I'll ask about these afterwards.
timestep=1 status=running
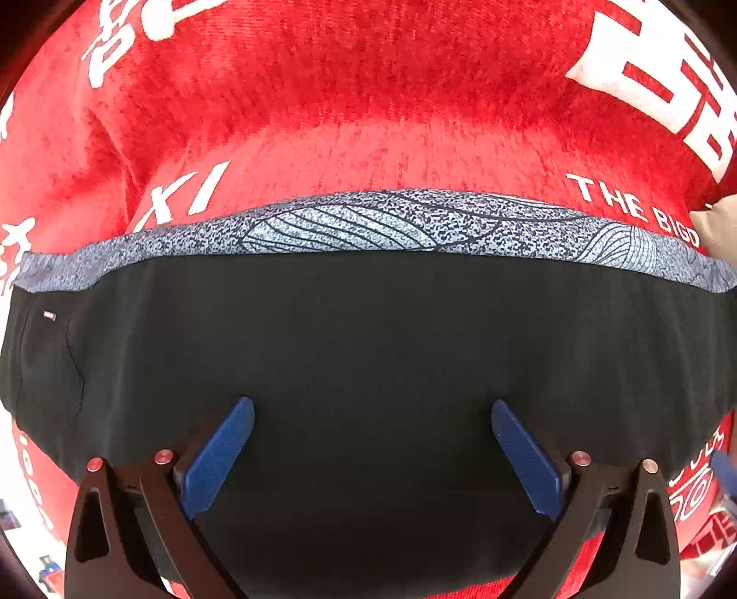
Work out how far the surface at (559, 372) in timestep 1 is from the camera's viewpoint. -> 12.5 centimetres
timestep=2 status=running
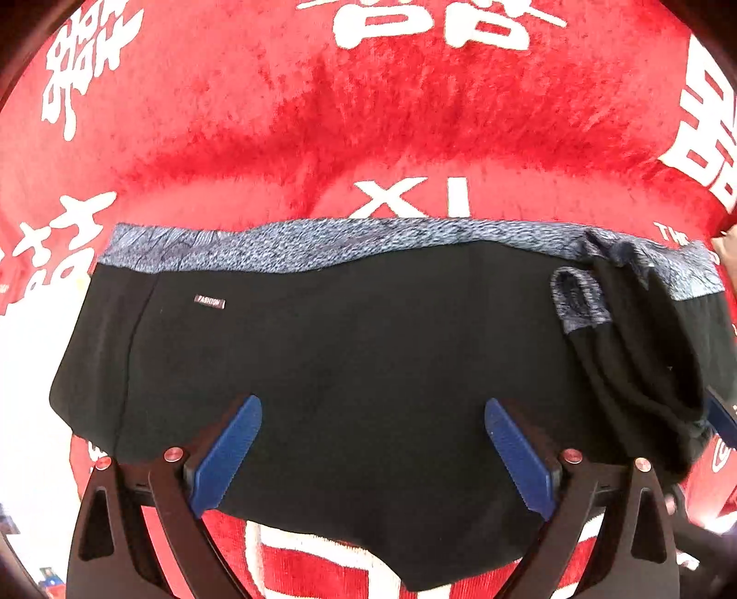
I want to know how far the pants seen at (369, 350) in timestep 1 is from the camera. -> 14.0 centimetres
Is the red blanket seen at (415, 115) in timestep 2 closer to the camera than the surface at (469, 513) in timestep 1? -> No
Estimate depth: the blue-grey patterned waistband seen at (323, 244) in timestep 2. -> 18.4 centimetres
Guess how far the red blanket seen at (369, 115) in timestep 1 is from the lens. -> 17.9 centimetres
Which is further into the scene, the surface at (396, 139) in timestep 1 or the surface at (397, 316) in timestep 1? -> The surface at (396, 139) in timestep 1
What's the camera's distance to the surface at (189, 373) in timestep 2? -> 15.2 centimetres
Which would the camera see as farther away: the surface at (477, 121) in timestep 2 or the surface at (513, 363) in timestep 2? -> The surface at (477, 121) in timestep 2
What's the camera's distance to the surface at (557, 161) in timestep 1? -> 16.4 centimetres
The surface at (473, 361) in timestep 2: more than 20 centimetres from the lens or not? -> No
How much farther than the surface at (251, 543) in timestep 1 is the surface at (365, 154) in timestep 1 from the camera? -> 6.7 centimetres
